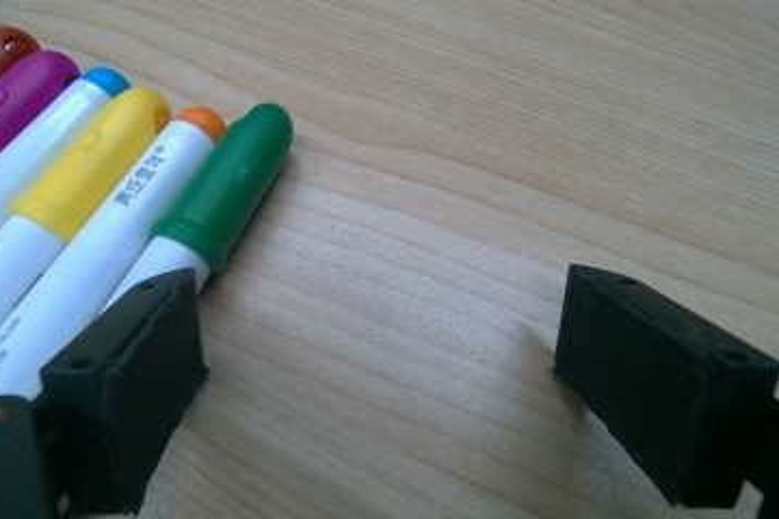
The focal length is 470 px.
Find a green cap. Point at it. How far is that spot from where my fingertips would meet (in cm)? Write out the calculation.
Where the fingertips would meet: at (376, 287), depth ~ 11.2 cm
Green cap: at (206, 217), depth ~ 10.3 cm
Forward = object depth - fingertip depth = 10.3 - 11.2 = -0.9 cm
Right of the fingertips ~ -3.8 cm
Down from the fingertips ~ -1.6 cm
Total distance = sqrt(forward**2 + right**2 + down**2) = sqrt((-0.9)**2 + (-3.8)**2 + (-1.6)**2) = 4.2 cm
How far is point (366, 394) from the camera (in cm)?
10.0
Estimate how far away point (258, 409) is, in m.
0.098
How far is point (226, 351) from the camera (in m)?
0.105
